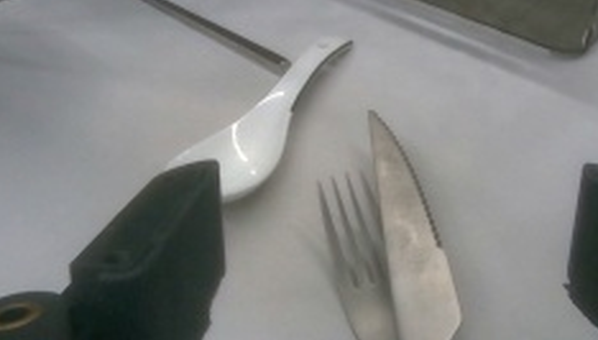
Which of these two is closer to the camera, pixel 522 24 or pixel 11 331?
pixel 11 331

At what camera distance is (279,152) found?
242 mm

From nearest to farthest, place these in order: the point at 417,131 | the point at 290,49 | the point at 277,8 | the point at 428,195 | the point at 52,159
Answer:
1. the point at 428,195
2. the point at 417,131
3. the point at 52,159
4. the point at 290,49
5. the point at 277,8

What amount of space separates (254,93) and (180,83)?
0.146 ft

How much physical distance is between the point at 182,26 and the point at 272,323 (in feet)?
0.686

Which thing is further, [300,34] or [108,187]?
[300,34]

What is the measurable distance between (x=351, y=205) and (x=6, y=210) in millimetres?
156

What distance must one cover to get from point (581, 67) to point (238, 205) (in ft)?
0.560

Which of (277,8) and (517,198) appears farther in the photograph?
(277,8)

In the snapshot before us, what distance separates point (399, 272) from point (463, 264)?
0.098ft

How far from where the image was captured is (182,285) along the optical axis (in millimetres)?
81

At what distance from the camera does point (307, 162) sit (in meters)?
0.245

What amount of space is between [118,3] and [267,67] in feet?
0.452

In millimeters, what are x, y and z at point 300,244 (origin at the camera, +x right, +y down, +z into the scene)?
(1, 28, 216)

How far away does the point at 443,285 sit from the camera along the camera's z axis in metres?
0.173

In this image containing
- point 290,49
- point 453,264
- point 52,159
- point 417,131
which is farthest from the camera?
point 290,49

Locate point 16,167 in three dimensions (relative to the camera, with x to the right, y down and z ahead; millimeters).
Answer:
(-135, -1, 280)

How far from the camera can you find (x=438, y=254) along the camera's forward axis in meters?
0.181

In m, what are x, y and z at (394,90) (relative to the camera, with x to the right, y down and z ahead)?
(0.047, -0.038, 0.265)

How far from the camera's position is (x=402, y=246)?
7.35 inches

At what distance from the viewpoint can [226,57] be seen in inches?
12.18

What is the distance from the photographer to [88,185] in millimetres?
262

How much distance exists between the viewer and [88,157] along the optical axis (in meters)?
0.275
